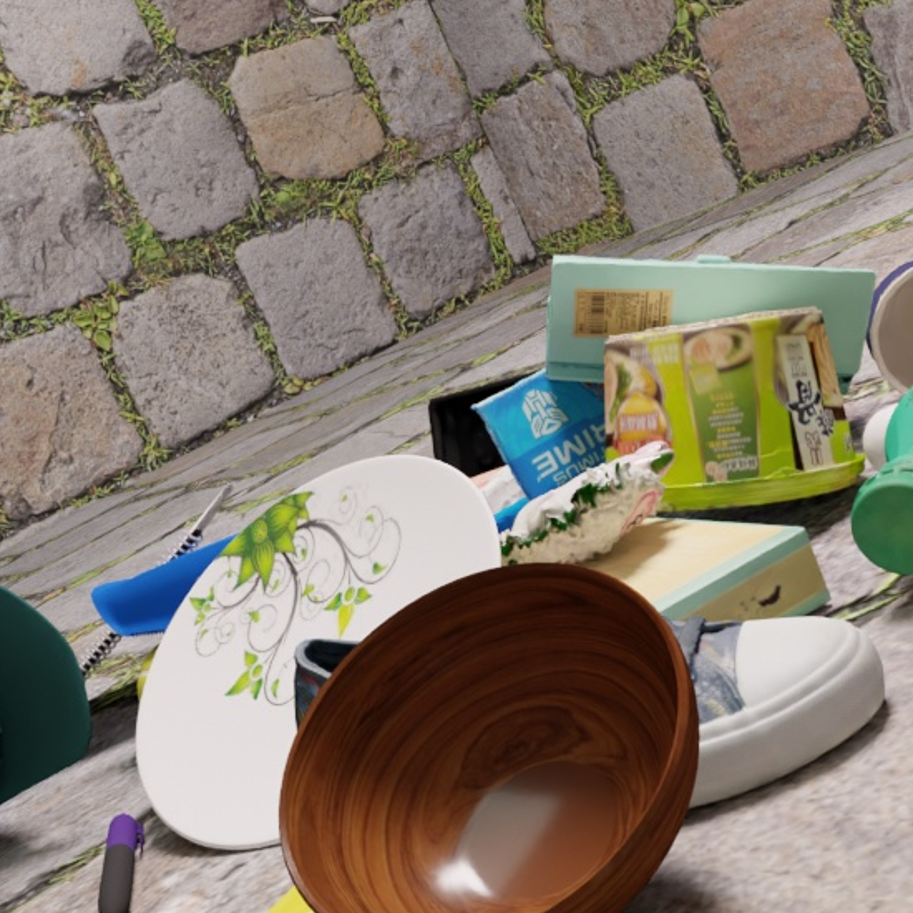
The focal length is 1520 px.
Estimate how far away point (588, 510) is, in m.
0.73
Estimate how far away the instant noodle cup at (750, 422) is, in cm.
83.6
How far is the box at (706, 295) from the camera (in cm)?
91.3
